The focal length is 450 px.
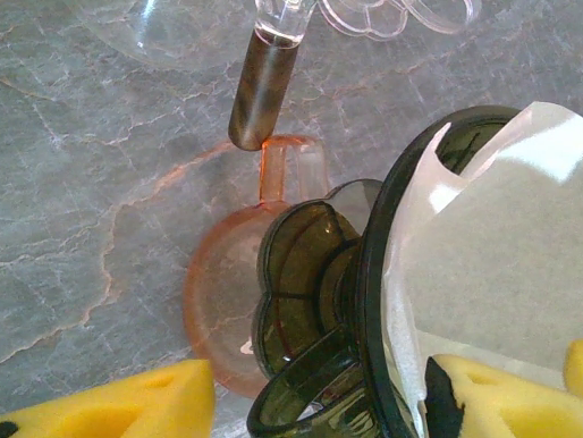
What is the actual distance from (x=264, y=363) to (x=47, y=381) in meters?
0.110

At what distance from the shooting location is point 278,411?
105 millimetres

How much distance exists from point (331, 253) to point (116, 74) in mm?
153

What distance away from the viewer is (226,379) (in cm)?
23.3

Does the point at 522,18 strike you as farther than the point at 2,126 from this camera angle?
Yes

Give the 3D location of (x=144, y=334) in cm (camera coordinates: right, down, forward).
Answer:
(-7.2, 5.7, 22.3)

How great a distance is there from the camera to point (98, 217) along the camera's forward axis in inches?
8.69

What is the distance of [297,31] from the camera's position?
177 mm

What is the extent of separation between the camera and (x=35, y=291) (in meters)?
0.205

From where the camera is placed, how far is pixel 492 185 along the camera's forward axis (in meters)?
0.116

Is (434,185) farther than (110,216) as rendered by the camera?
No

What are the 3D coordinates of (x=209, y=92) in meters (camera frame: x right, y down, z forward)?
(-0.047, -0.072, 0.257)

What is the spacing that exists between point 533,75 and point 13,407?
466 millimetres

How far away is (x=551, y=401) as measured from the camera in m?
0.068

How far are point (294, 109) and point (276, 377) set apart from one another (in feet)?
0.655

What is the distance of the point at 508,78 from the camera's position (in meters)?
0.392

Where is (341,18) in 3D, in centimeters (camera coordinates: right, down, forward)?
(3.6, -14.1, 31.0)

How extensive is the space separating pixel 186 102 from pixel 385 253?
0.190 metres

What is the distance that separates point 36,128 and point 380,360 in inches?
7.85

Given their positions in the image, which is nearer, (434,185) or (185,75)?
(434,185)

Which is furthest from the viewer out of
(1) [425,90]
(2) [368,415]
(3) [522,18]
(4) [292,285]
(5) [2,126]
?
(3) [522,18]

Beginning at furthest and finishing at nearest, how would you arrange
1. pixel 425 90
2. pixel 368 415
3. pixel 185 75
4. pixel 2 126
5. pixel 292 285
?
pixel 425 90, pixel 185 75, pixel 2 126, pixel 292 285, pixel 368 415

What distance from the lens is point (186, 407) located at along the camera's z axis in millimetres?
79
